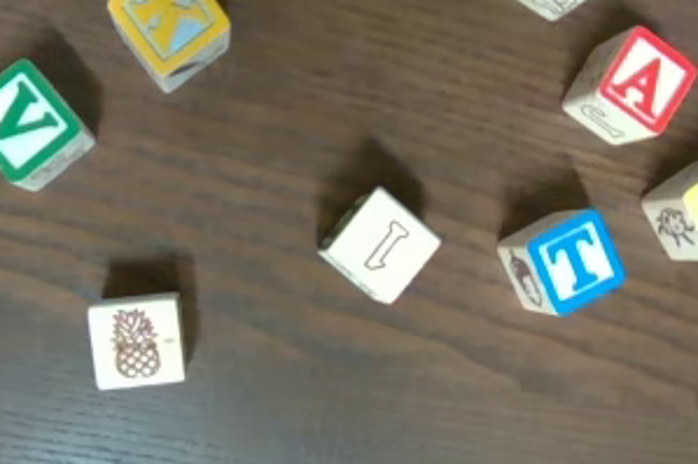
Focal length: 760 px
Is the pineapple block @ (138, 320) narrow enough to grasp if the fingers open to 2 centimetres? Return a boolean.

False

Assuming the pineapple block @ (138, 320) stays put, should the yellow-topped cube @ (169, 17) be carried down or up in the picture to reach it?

Down

